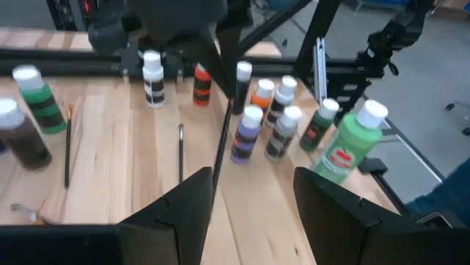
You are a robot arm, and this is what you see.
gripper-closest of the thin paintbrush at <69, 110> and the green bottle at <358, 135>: the green bottle
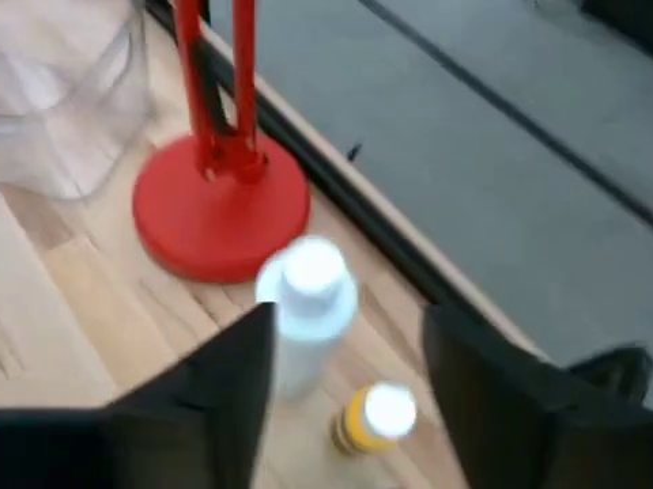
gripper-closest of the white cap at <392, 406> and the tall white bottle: the tall white bottle
